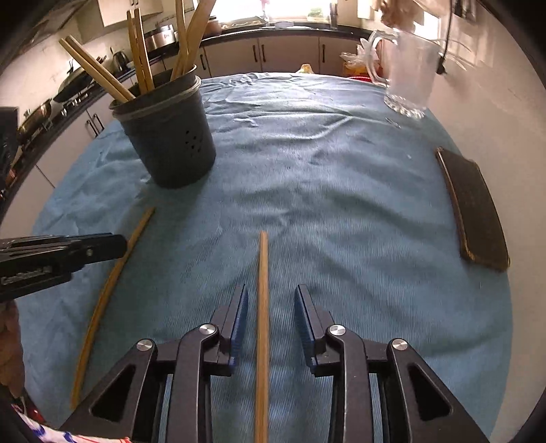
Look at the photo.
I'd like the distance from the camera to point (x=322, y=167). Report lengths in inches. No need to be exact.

7 inches.

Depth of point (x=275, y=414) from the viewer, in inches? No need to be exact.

4 inches.

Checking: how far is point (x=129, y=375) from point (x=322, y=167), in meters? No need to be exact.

0.21 meters.

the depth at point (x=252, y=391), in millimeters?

99 millimeters.

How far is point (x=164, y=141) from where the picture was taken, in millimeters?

144 millimeters.

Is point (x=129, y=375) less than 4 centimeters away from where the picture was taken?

No.

